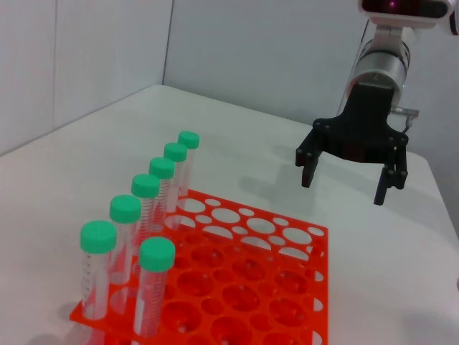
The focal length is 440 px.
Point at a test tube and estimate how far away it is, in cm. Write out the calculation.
Position in the image: (187, 138)
Endpoints: (180, 195), (190, 131)
Span in pixels = √((190 - 180)² + (195 - 131)²) = 65 px
Physical span ≈ 6.3 cm
Depth = focal length · physical span / span in pixels = 440 · 6.3 / 65 = 42.6 cm
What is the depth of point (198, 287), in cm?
33.9
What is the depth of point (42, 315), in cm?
34.6
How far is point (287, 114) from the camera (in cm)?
92.6
